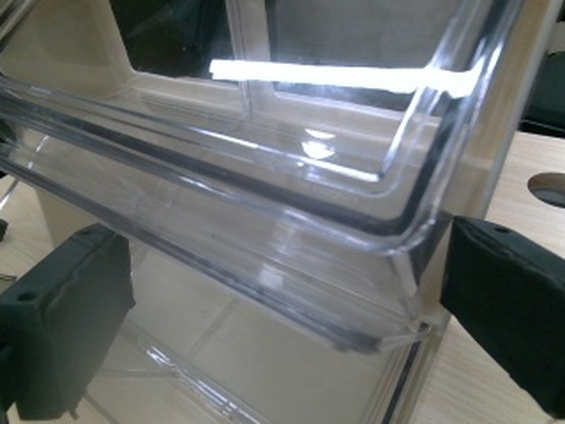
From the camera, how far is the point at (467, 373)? The point at (467, 373) sits 9.3 inches from the camera.
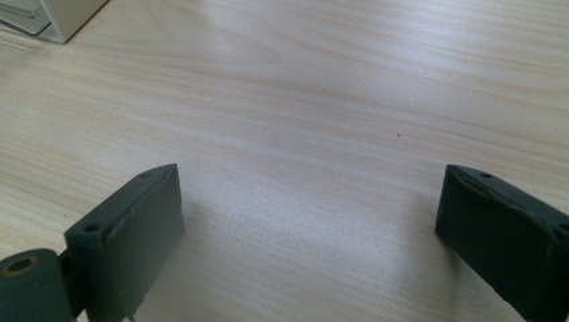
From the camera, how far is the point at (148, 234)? The point at (148, 234) sits 2.7 inches from the camera.
